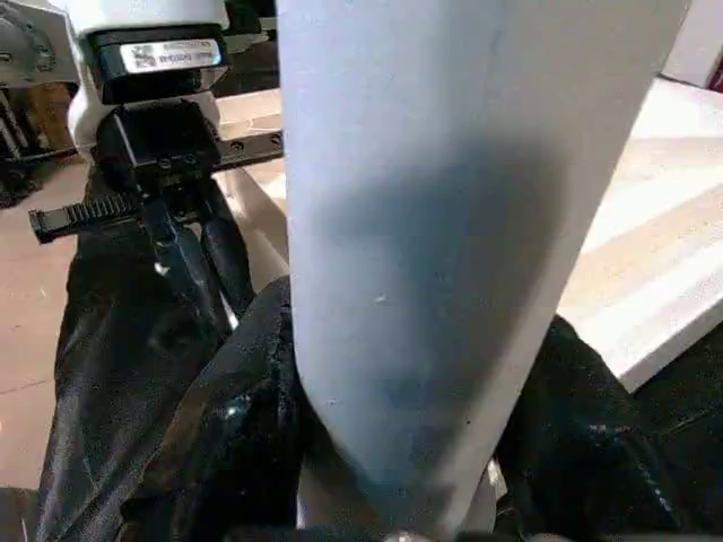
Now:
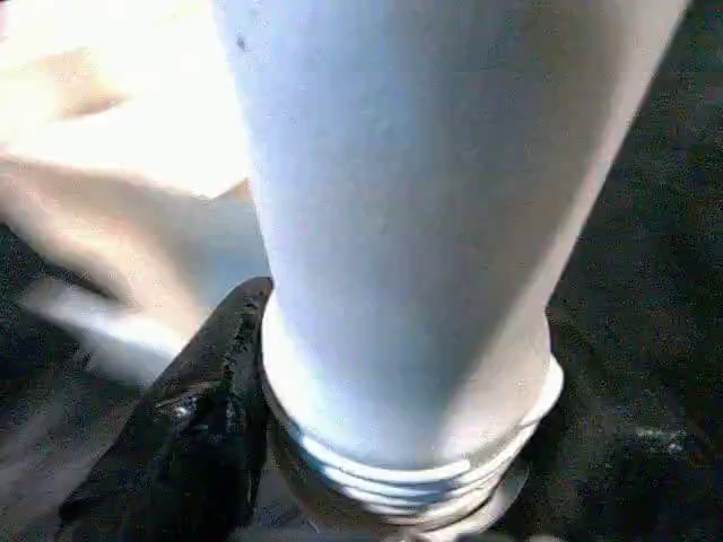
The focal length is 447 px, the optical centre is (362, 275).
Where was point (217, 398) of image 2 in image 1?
on the gripper
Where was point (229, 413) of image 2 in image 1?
on the gripper
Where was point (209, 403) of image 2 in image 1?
on the gripper
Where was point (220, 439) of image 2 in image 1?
on the gripper
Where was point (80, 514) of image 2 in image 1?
on the gripper
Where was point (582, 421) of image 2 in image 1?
on the gripper
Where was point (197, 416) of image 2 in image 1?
on the gripper
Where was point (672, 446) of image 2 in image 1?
on the gripper
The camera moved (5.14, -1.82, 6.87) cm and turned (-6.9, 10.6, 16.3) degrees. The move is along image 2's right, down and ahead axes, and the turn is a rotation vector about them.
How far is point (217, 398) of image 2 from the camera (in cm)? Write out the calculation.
Same point in image 1: it moves with the camera, so can't triangulate
Depth by eye ≈ 6.5 cm
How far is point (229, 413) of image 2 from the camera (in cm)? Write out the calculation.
Same point in image 1: it moves with the camera, so can't triangulate
Depth by eye ≈ 6.7 cm
